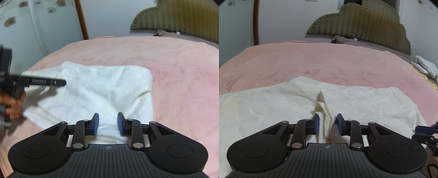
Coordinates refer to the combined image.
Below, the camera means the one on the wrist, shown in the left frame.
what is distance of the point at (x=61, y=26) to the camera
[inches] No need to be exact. Roughly 41 inches
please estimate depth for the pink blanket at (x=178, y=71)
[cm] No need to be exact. Roughly 25 centimeters
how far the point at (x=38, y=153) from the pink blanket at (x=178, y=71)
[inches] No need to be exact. Roughly 13 inches
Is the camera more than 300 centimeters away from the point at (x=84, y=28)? No
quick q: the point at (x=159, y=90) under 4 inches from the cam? No
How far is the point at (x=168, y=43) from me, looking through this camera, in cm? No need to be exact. Roughly 47 centimeters
